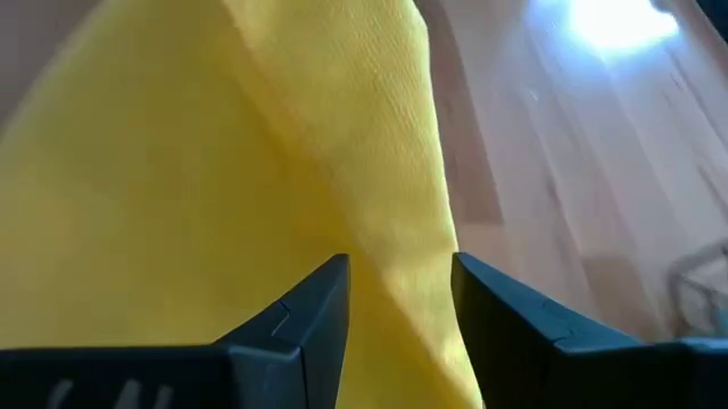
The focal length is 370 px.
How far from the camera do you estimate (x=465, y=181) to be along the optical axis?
208 millimetres

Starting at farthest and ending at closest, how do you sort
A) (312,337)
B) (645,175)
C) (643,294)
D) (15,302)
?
(645,175) > (643,294) > (15,302) > (312,337)

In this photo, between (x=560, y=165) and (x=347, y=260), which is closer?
(x=347, y=260)

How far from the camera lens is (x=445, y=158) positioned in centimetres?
21.1

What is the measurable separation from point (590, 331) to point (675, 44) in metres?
0.418

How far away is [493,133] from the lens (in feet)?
0.754

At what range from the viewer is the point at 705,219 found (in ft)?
0.813

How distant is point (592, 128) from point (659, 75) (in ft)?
0.401

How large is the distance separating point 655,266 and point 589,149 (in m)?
0.083

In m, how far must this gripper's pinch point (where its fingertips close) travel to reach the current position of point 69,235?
0.133

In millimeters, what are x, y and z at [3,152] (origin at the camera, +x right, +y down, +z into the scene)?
(-149, -22, 150)

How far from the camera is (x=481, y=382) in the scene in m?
0.085

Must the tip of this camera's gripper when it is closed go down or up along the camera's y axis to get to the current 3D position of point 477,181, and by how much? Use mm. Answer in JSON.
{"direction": "up", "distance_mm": 33}

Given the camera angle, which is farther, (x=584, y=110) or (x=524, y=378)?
(x=584, y=110)

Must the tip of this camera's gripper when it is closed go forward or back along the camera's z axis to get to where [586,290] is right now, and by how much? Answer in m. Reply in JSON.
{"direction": "forward", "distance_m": 0.088}

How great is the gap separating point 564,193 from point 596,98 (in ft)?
0.342

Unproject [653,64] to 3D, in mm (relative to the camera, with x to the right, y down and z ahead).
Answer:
(251, -125, 320)

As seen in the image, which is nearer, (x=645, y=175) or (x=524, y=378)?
(x=524, y=378)

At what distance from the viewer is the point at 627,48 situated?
31.9cm

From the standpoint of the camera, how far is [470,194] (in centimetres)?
20.4

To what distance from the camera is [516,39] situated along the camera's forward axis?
28.1 cm

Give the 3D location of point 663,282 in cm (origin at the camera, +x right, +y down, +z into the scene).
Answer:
(17.4, 4.5, 21.4)

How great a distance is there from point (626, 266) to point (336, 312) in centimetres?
20.6

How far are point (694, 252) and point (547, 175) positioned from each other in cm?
10.8

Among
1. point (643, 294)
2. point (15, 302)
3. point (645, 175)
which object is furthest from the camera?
point (645, 175)

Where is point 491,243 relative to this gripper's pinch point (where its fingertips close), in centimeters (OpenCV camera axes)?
(5.5, 0.1, 8.5)

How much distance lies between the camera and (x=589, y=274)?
20.2cm
